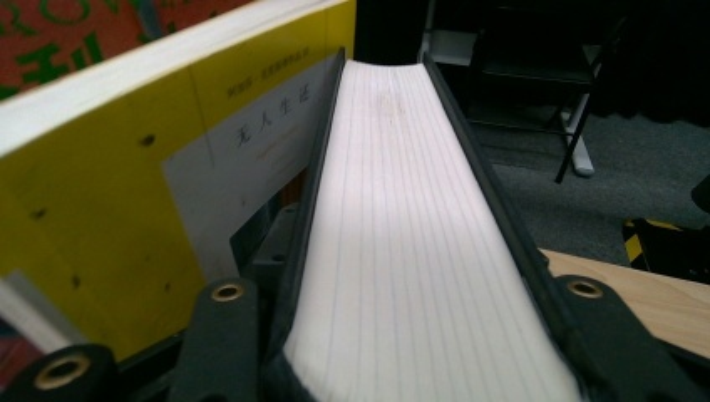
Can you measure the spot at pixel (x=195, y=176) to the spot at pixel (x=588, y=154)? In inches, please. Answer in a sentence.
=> Measured in 3D, the distance from the spot at pixel (x=195, y=176) to the spot at pixel (x=588, y=154) is 75.4 inches.
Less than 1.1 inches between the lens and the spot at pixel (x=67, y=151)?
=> No.
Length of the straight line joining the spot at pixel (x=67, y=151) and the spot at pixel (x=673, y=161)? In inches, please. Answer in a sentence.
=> The distance of the spot at pixel (x=67, y=151) from the spot at pixel (x=673, y=161) is about 85.1 inches.
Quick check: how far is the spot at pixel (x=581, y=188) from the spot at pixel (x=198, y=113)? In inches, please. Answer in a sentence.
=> In the real scene, the spot at pixel (x=581, y=188) and the spot at pixel (x=198, y=113) are separated by 66.0 inches, point to point.
